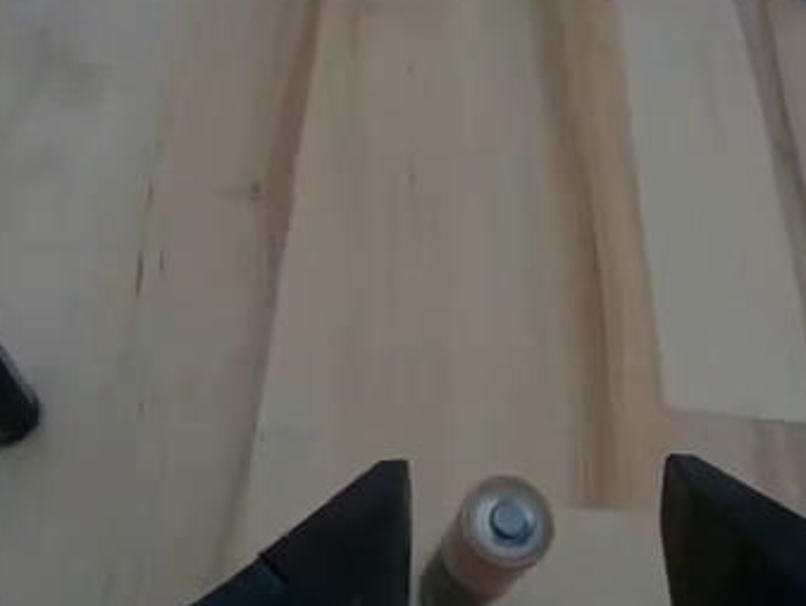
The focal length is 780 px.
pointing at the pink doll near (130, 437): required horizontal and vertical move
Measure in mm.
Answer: Not in frame.
Does the photo show an upright battery? (yes/no)
Answer: Yes.
